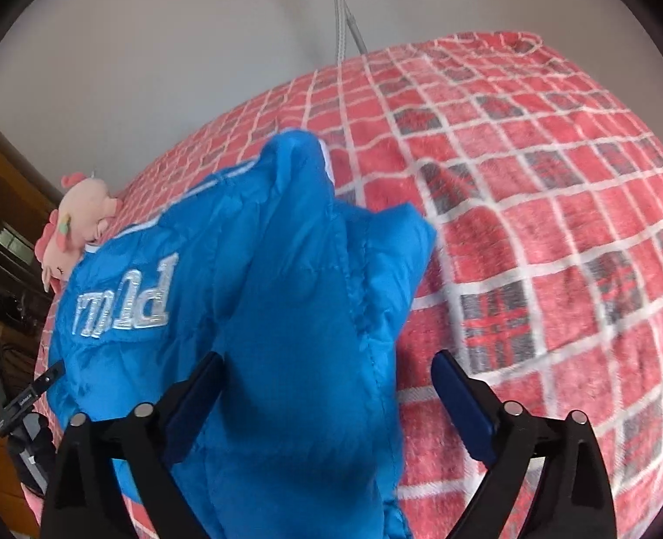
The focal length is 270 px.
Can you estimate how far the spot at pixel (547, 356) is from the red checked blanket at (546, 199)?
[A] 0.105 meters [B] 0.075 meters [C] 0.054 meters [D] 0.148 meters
[A] 0.105 meters
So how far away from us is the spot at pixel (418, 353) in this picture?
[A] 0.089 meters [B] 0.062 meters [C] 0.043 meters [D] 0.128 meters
[D] 0.128 meters
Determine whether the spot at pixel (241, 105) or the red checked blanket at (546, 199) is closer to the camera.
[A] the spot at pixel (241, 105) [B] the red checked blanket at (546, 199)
[B] the red checked blanket at (546, 199)
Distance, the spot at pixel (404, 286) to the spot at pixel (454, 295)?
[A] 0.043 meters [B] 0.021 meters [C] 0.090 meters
[A] 0.043 meters
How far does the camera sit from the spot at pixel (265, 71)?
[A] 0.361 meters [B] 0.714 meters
[B] 0.714 meters
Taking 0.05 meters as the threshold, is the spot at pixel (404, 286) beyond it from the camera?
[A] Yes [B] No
[A] Yes
